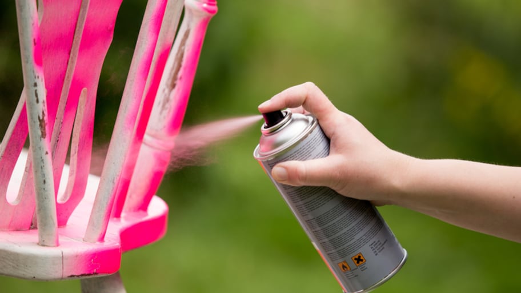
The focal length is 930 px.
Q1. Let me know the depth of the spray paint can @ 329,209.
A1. Its depth is about 80.4 centimeters.

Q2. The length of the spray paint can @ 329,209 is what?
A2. About 18.0 centimeters, I think.

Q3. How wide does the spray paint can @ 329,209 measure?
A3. I'd say 5.9 centimeters.

